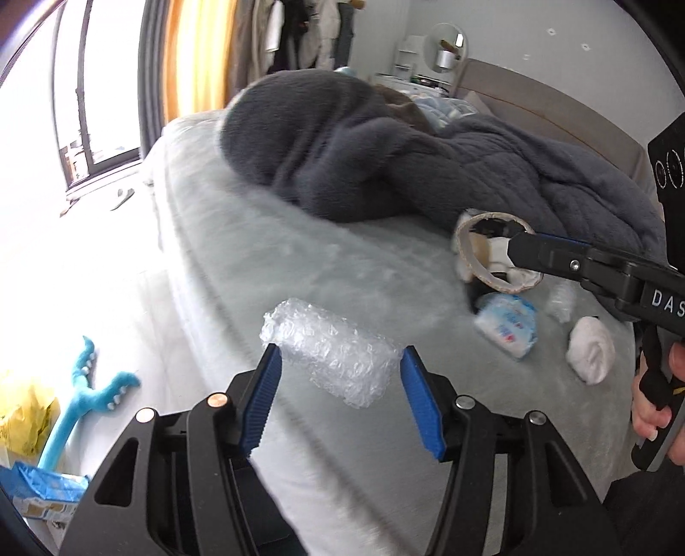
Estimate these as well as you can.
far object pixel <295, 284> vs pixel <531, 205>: pixel <531, 205>
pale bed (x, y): <300, 265>
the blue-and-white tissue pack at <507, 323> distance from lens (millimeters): 180
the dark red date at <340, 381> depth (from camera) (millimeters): no dark red date visible
